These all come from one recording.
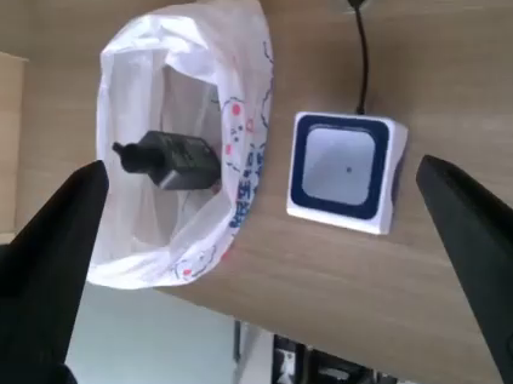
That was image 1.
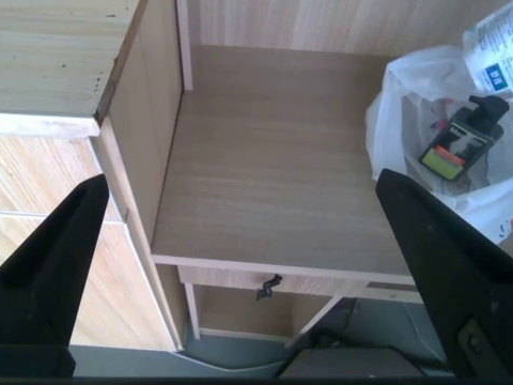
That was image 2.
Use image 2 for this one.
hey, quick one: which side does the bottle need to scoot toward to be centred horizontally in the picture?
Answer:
left
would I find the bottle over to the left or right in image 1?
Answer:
left
